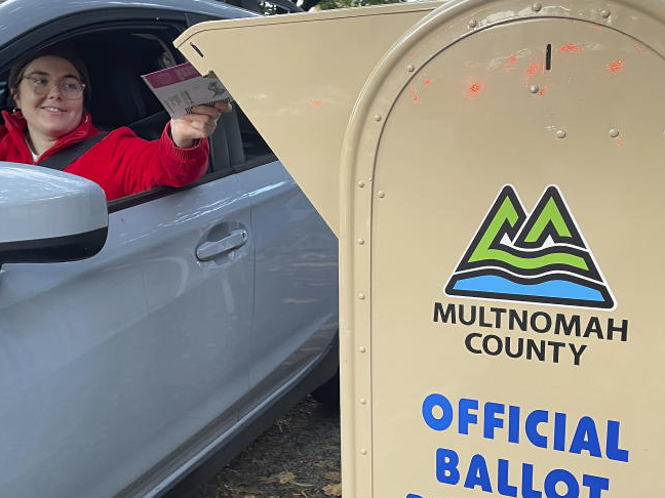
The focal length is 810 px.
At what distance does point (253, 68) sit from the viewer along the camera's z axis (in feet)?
5.48

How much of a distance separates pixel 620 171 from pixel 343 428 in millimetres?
749

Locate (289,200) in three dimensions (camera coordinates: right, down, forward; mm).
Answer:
(-153, -173, 2894)

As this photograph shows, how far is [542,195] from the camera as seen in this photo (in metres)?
1.36

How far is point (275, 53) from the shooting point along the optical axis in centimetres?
162

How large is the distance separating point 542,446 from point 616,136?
0.56 metres

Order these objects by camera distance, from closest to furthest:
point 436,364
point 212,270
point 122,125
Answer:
point 436,364
point 212,270
point 122,125

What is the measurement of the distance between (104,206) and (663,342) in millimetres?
1119

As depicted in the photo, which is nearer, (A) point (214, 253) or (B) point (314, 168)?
(B) point (314, 168)

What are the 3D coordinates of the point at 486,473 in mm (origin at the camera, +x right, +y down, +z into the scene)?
(292, 426, 1516)

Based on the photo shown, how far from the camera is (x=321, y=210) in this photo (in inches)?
65.4

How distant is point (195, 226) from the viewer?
7.76 ft

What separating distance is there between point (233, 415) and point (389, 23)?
4.97 ft

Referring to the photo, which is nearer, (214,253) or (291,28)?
(291,28)

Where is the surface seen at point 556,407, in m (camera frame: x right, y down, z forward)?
(0.40, 0.28, 1.43)

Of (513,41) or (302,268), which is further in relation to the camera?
(302,268)

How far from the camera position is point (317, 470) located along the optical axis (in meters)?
3.43

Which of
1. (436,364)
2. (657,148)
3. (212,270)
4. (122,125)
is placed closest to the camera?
(657,148)

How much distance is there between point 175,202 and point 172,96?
1.44 ft

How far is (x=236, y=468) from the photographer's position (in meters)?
3.41

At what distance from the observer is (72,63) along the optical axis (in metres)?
2.45

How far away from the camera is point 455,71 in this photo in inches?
55.4

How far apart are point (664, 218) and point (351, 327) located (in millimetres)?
605
